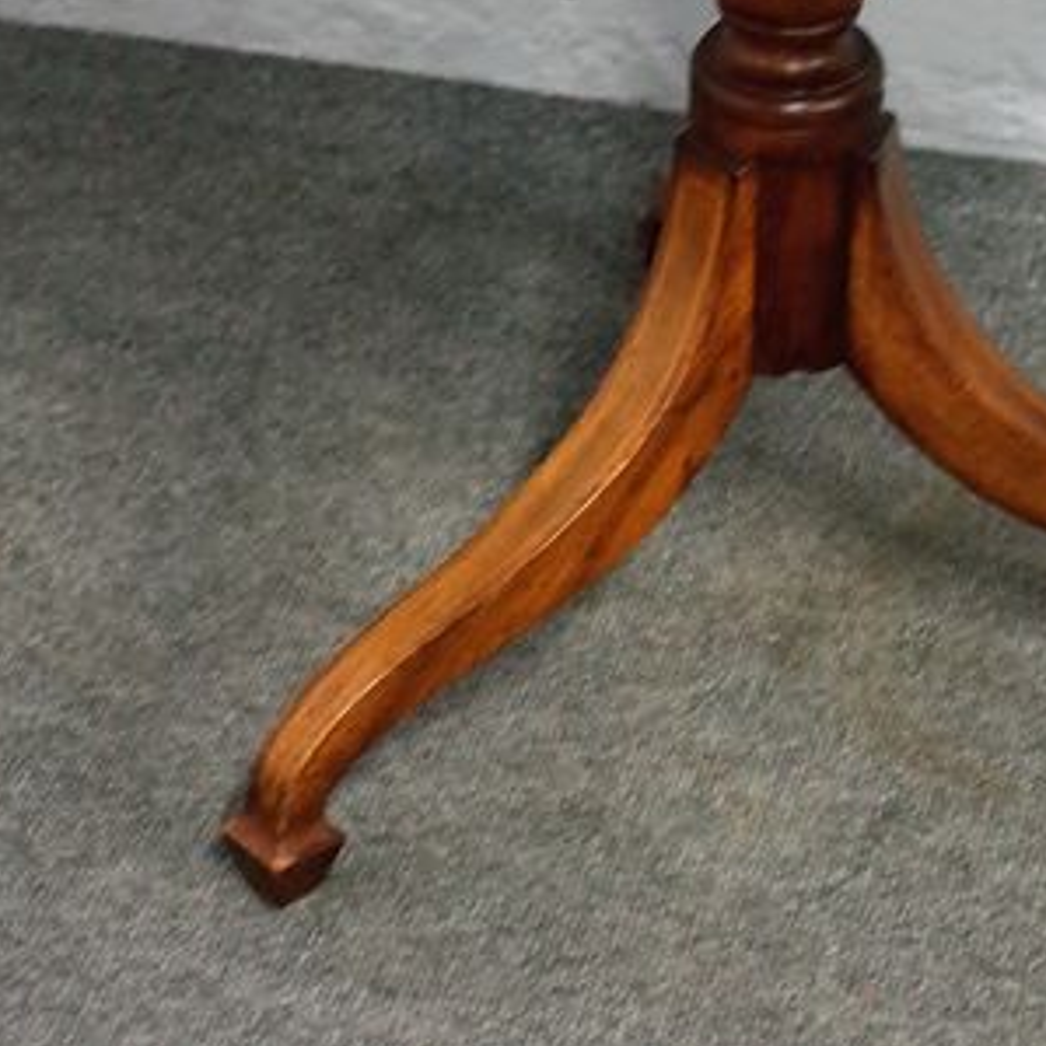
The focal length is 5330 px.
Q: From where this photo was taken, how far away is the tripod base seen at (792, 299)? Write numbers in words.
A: Seven feet
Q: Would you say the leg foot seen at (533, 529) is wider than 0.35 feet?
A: No
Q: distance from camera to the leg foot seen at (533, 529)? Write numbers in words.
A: Seven feet
